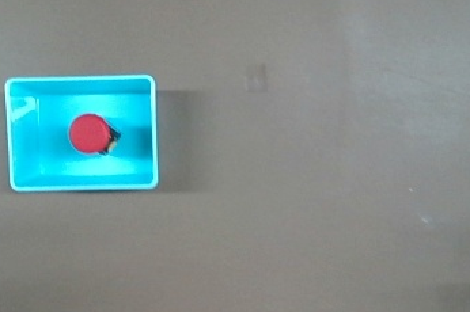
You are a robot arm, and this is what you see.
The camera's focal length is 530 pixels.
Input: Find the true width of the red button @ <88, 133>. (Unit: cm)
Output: 4.4 centimeters
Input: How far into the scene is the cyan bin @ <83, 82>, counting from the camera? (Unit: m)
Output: 0.530 meters
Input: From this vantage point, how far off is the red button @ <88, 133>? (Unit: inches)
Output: 19.8 inches
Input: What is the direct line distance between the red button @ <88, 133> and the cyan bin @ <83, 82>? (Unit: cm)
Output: 6.2 centimeters
